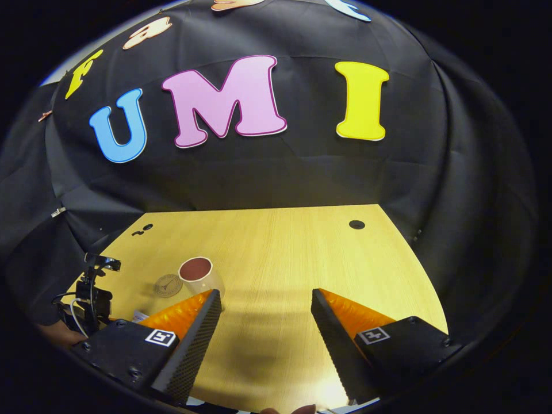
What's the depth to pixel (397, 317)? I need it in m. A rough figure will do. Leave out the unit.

0.24

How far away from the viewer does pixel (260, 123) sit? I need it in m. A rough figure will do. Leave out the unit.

0.49

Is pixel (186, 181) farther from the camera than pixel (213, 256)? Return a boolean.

true

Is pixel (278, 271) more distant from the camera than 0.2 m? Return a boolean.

true

